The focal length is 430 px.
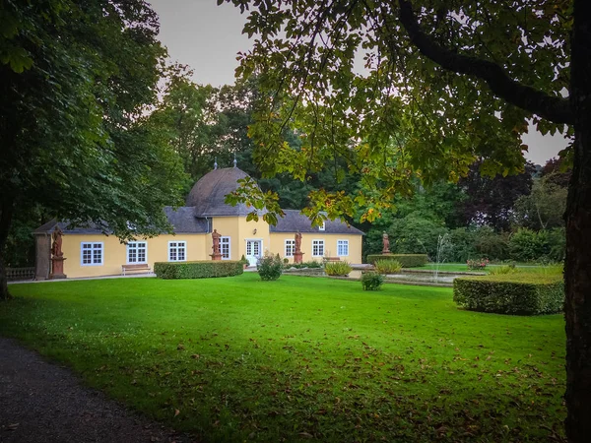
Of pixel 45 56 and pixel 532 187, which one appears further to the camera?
pixel 532 187

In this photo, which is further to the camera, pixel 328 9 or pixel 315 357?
pixel 315 357

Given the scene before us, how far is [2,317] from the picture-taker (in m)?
10.4

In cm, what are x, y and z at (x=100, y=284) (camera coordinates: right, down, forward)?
(-895, 288, 1962)

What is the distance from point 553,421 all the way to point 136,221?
12.9 meters

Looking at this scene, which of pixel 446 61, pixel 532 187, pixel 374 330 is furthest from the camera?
pixel 532 187

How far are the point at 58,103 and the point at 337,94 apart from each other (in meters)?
4.74

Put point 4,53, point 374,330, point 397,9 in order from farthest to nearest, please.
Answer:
point 374,330, point 397,9, point 4,53

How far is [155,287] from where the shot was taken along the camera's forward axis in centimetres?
1778

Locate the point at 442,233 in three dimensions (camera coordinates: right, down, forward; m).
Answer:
(12.49, 1.04, 36.19)

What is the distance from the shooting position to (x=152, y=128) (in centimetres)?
1625

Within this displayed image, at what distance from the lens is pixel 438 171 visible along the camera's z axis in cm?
524

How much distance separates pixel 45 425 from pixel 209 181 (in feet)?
103

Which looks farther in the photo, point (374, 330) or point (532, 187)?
point (532, 187)

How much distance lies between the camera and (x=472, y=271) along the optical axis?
1010 inches

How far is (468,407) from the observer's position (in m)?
4.84

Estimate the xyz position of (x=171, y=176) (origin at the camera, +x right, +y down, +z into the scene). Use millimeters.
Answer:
(-5090, -1845, 17562)

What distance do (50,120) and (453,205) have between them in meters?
37.2

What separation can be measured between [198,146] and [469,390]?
1531 inches

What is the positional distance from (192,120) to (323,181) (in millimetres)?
14721

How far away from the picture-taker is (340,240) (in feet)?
124

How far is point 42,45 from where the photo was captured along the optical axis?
6.68 m

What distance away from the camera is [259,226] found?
33.0 meters
